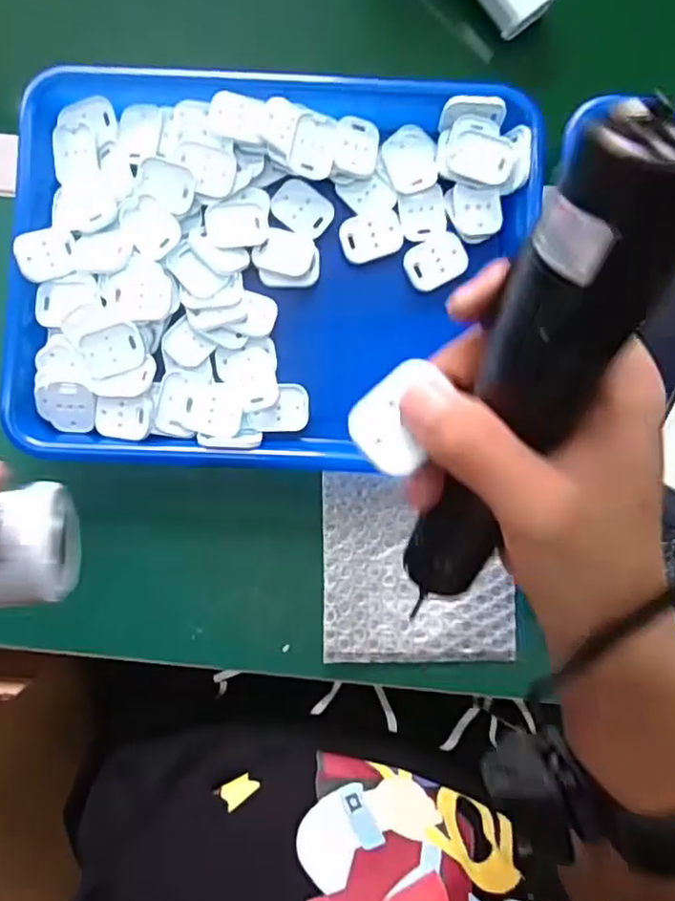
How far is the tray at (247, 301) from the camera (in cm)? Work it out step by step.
Opposite edges: (14, 206), (541, 206)
Real size ≈ 34.5 cm
Size in pixels = 541 − 14 = 527 px
Focal length ≈ 640 px
Depth = focal length × real size ÷ size in pixels = 640 × 34.5 ÷ 527 = 41.9 cm
